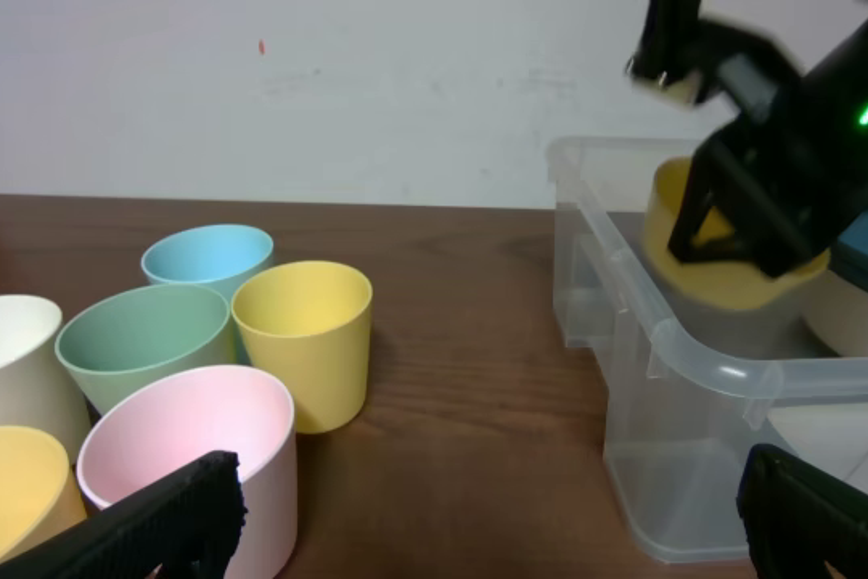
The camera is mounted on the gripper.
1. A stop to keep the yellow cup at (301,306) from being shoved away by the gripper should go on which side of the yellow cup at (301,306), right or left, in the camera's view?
left
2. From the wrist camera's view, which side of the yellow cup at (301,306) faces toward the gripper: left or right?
right
